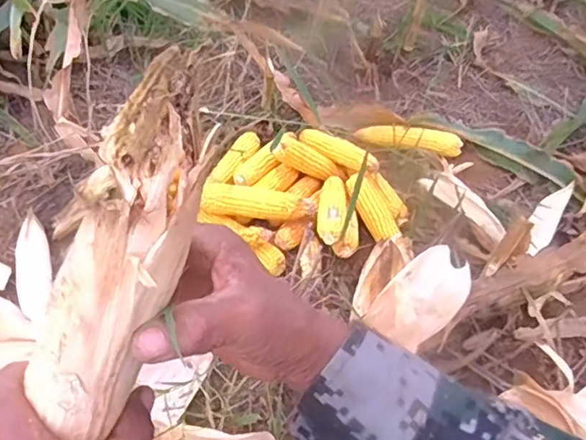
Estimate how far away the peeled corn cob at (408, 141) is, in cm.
124.2
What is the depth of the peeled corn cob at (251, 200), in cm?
107.7
